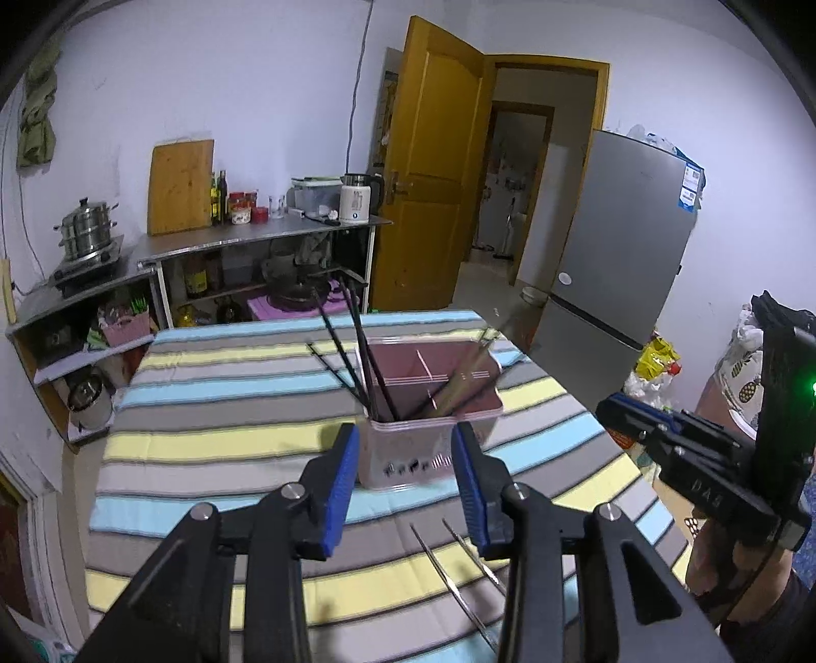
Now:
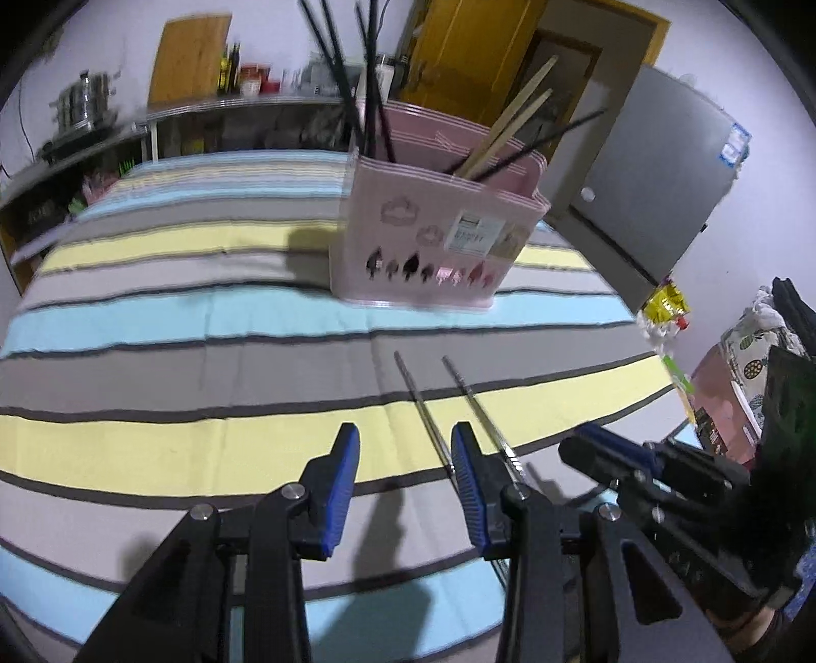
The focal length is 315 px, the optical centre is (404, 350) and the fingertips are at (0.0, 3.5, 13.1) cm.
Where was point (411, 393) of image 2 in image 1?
[424, 548]
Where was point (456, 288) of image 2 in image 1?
[448, 466]
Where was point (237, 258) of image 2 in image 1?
[287, 461]
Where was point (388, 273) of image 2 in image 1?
[399, 471]
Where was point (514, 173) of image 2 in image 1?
[479, 378]
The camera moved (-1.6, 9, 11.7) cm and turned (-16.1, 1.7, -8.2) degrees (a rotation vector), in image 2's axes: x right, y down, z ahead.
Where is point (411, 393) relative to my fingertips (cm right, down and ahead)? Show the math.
In image 1: (424, 548)
Lens distortion: too large to triangulate
Estimated depth: about 19.8 cm
Right of the camera = (x - centre x) * depth / focal length = (411 - 404) * 19.8 / 315 = 0.4 cm
Down from the camera = (y - centre y) * depth / focal length = (393 - 350) * 19.8 / 315 = 2.7 cm
From the fingertips = (right, down, depth) - fingertips = (0.4, 2.7, 19.8) - (0.0, 3.5, 13.1) = (0.4, -0.8, 6.7) cm
If I closed now, would that point be between the fingertips? no
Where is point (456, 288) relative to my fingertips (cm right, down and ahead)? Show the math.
In image 1: (448, 466)
Lens distortion: too large to triangulate
Estimated depth: about 24.9 cm
Right of the camera = (x - centre x) * depth / focal length = (456 - 404) * 24.9 / 315 = 4.1 cm
Down from the camera = (y - centre y) * depth / focal length = (288 - 350) * 24.9 / 315 = -4.9 cm
From the fingertips = (right, down, depth) - fingertips = (4.1, -4.9, 24.9) - (0.0, 3.5, 13.1) = (4.1, -8.4, 11.8) cm
If I closed now, would that point be between the fingertips? no
